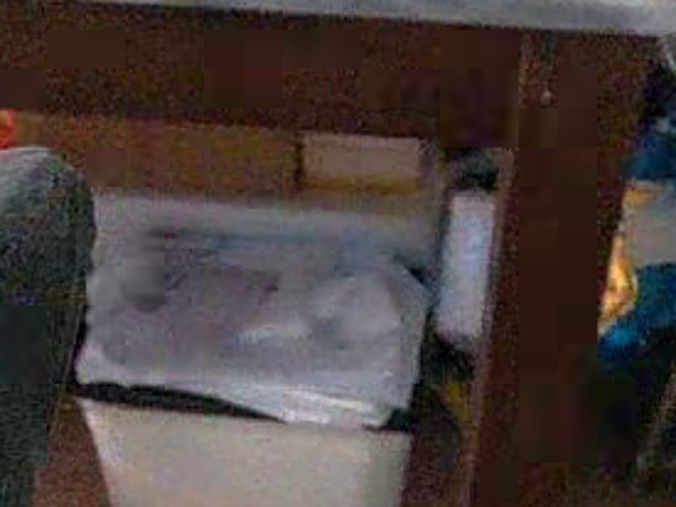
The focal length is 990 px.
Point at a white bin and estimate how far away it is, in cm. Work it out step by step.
Pixel: (308, 493)
Edge pixels: (104, 470), (398, 501)
Apparent span = √((398 − 104)² + (501 − 470)²) = 296 px
Real span ≈ 28.2 cm
Distance = focal length × real span ÷ apparent span = 990 × 28.2 ÷ 296 = 94.3 cm
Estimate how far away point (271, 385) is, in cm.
86.1
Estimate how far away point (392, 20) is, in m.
0.476
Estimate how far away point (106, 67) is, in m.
0.505
